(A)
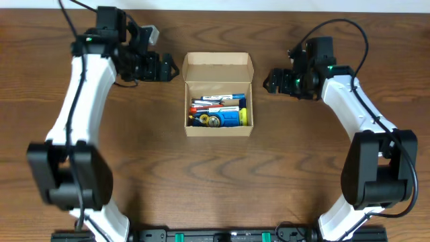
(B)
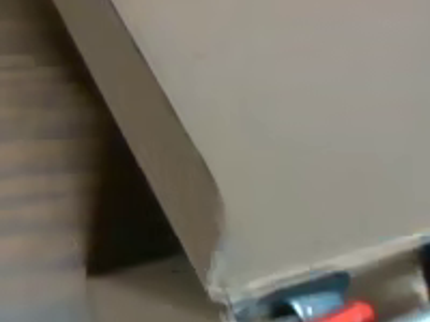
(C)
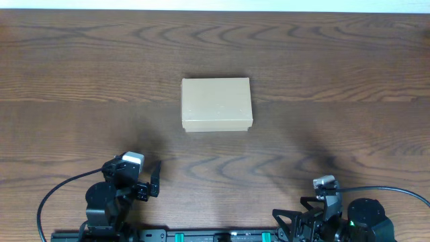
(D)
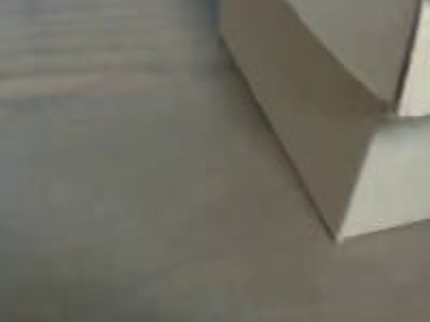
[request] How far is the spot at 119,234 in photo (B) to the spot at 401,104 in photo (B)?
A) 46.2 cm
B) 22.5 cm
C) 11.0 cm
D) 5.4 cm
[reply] C
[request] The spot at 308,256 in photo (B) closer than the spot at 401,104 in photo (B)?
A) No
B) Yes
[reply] B
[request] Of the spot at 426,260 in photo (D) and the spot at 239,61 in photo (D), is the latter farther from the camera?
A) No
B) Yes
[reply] B
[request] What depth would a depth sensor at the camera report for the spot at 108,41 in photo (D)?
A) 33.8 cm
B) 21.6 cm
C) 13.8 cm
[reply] A
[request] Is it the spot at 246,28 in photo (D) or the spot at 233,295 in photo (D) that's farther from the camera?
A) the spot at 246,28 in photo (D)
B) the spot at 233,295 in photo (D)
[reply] A
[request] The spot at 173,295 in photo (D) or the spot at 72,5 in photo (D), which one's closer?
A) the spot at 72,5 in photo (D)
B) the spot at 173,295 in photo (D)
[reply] B
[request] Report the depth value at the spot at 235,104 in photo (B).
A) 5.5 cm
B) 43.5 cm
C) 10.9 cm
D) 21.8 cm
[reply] D
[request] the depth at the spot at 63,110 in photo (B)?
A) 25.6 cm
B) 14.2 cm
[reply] A
